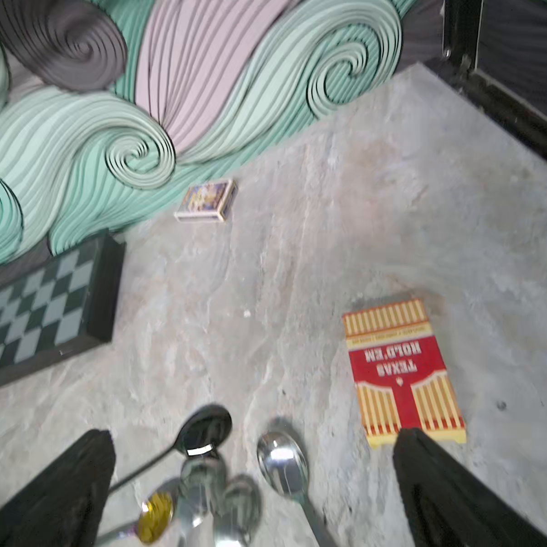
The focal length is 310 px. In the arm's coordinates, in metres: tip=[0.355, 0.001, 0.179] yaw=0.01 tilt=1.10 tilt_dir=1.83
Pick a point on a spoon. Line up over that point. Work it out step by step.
Spoon: at (204, 431)
Going straight down, the gripper lands at: (351, 469)
Offset right in the image ≈ -0.132 m
Offset up in the image ≈ 0.030 m
Image right, in the arm's axes = (cos(yaw), sin(yaw)) = (cos(0.01), sin(0.01)) = (1.000, 0.010)
Image up, in the arm's axes = (-sin(yaw), cos(yaw)) = (-0.010, 1.000)
Move = offset right × image right + offset up × image up = -0.132 × (1.000, 0.010) + 0.030 × (-0.010, 1.000) = (-0.132, 0.029) m
New position = tip + move = (0.355, 0.001) + (-0.132, 0.029) = (0.223, 0.030) m
Distance to move = √((-0.132)² + 0.029²) = 0.135 m
Already lined up (within 0.02 m)? 0.135 ≥ 0.02, so no
